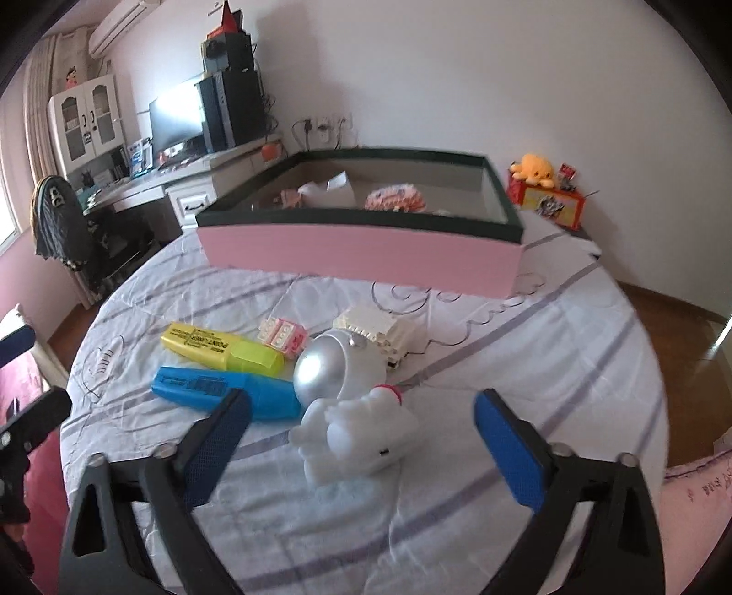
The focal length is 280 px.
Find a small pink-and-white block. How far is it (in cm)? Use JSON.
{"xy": [284, 337], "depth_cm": 15.5}
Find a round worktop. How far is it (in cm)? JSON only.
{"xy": [572, 366], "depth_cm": 13.7}
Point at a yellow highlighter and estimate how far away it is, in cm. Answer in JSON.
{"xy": [220, 348], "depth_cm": 15.8}
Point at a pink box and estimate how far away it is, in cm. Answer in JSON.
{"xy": [362, 256], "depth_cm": 20.4}
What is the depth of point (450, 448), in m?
0.116
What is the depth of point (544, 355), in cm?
14.7
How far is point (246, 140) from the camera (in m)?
0.996
